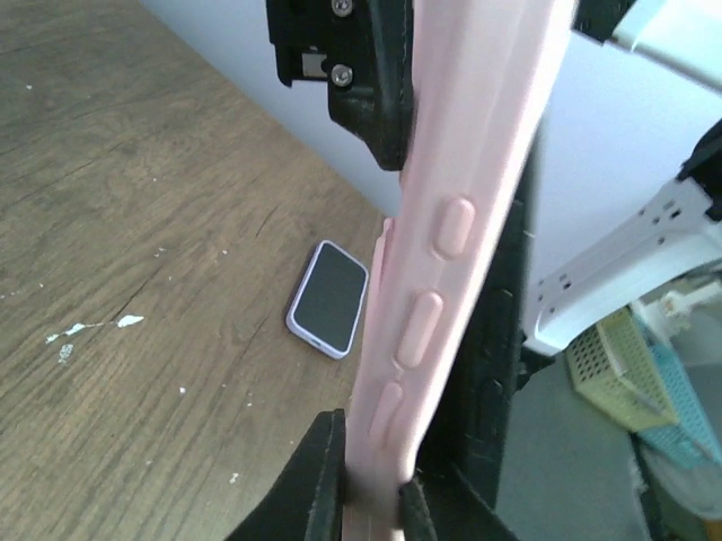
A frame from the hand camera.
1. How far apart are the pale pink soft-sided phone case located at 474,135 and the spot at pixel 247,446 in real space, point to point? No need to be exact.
Roughly 0.36 metres.
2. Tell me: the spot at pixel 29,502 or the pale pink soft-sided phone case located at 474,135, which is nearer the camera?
The pale pink soft-sided phone case located at 474,135.
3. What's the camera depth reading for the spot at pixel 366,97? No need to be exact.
Roughly 0.14 metres.
